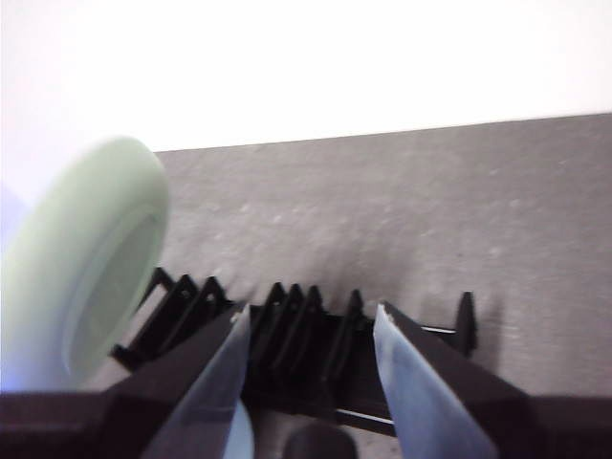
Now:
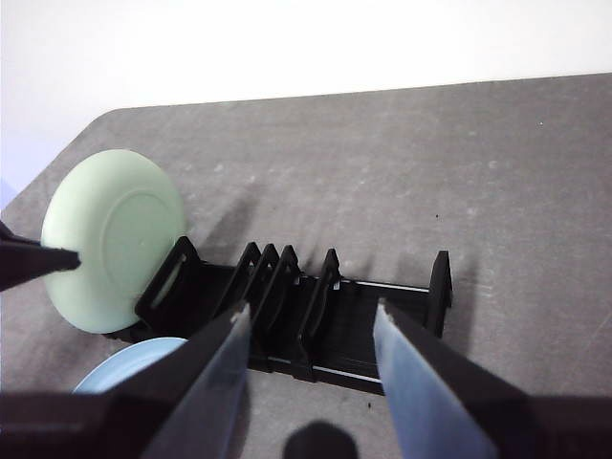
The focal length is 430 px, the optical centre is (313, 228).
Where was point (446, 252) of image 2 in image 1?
[469, 293]
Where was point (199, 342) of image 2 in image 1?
on the gripper
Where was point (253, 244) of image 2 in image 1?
[279, 284]
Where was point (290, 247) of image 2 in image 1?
[314, 287]
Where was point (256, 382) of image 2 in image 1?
[280, 425]
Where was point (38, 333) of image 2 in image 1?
hidden
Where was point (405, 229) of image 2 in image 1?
[428, 268]
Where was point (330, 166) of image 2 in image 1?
[352, 206]
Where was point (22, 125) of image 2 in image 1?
[62, 168]
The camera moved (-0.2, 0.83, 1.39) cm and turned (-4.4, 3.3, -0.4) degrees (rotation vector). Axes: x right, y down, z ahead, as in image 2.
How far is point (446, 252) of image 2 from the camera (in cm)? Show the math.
Same point in image 1: (469, 293)
Lens distortion: small
With the camera's turn undone = (469, 293) rotated by (4.4, -3.3, 0.4) degrees = (440, 260)
Shift in y = 260 - 252 = 8 px, too small to triangulate
Depth by eye ≈ 39.5 cm
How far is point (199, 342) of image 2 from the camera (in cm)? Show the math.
Same point in image 1: it moves with the camera, so can't triangulate
Depth by eye ≈ 9.9 cm
